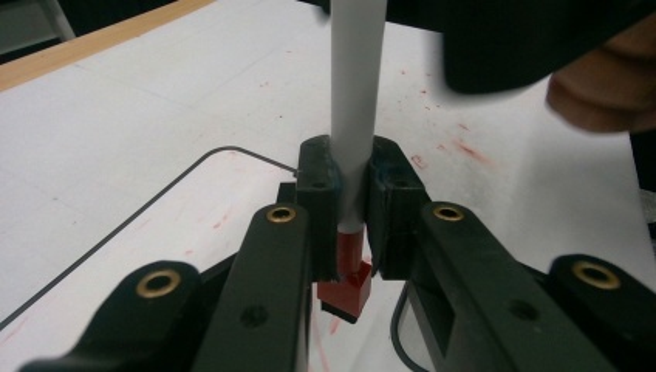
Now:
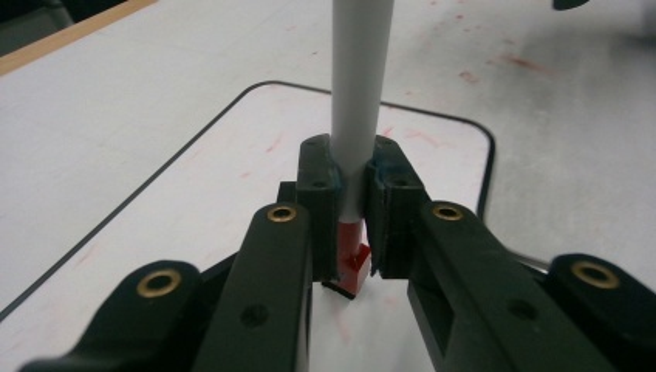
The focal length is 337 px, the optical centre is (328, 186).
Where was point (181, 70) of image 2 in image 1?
[150, 120]
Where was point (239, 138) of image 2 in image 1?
[190, 209]
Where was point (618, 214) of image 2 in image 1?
hidden
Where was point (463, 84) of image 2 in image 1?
hidden
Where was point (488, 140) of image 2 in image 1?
hidden
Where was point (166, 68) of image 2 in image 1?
[135, 116]
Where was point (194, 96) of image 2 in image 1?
[157, 153]
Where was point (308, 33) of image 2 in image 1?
[280, 92]
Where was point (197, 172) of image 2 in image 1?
[143, 244]
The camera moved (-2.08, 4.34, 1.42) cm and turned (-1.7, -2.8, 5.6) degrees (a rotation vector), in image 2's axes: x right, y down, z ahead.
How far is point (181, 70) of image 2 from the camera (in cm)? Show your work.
In image 1: (150, 120)
Lens distortion: small
Corrected for the turn = (150, 120) rotated by (1.7, 2.8, -5.6) degrees = (164, 128)
Parallax in y = 128 - 70 = 58 px
Pixels from centre = 128 - 186 = -58 px
Depth = (focal length · move down - pixels from centre · move ahead) / parallax = (337 · 4.34 - (-58) · 1.42) / 58 = (1462.58 - (-82.36)) / 58 = 1544.94 / 58 = 26.6 cm
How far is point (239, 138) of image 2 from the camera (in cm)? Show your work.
In image 1: (190, 209)
Lens distortion: small
Corrected for the turn = (190, 209) rotated by (1.7, 2.8, -5.6) degrees = (211, 211)
Parallax in y = 211 - 138 = 73 px
Pixels from centre = 211 - 186 = 25 px
Depth = (focal length · move down - pixels from centre · move ahead) / parallax = (337 · 4.34 - 25 · 1.42) / 73 = (1462.58 - 35.5) / 73 = 1427.08 / 73 = 19.5 cm
